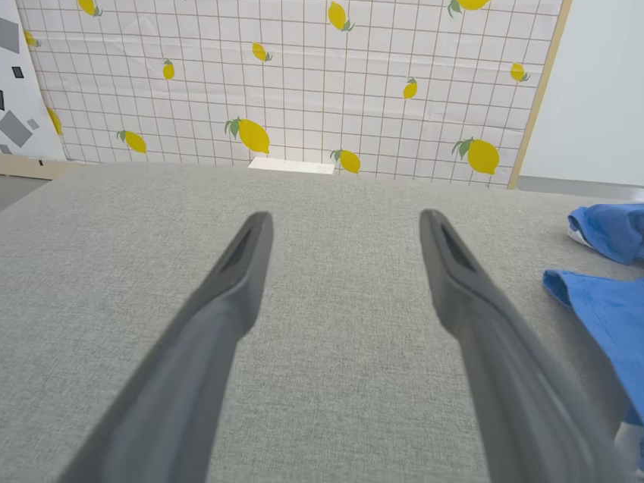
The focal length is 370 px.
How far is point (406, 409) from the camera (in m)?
0.200
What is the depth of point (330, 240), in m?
0.325
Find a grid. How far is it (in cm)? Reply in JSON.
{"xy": [323, 98], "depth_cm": 91.2}
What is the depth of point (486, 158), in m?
0.935
